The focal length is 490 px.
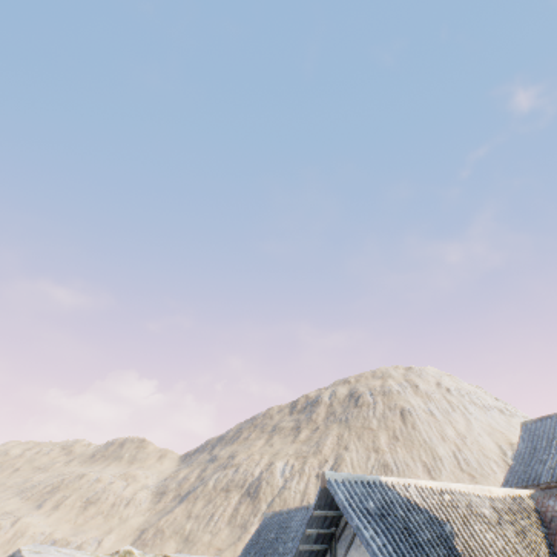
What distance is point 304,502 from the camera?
7009 centimetres

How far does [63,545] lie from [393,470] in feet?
167

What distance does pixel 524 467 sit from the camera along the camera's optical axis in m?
17.1

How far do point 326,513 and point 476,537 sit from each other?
11.8 ft

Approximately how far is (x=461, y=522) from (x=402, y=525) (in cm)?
207

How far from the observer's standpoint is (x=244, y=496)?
3038 inches

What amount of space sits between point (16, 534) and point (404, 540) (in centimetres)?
8934

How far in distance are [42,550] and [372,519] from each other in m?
27.5

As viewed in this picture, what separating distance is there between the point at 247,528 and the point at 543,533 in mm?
65251

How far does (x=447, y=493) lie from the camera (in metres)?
11.4

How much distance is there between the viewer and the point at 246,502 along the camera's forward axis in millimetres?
75058

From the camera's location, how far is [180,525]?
245 feet

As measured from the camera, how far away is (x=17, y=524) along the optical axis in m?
81.6

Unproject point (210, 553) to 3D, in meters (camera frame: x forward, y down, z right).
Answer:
(64.40, 37.87, -8.97)

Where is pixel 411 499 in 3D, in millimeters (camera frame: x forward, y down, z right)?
(10495, 5193, 3106)

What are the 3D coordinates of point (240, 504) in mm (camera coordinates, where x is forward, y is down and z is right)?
(75411, 36371, -5803)

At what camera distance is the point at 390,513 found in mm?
9577

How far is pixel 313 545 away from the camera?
10178 mm
